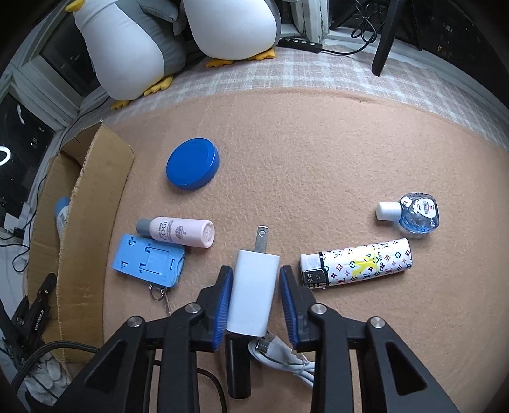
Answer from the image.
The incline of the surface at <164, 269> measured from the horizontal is 14 degrees.
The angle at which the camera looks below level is 67 degrees.
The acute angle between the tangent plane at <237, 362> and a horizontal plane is 19 degrees.
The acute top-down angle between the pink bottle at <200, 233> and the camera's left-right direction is 7 degrees.
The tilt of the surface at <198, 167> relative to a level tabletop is 5 degrees.
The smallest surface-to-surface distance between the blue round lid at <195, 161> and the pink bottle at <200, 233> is 2.8 centimeters.
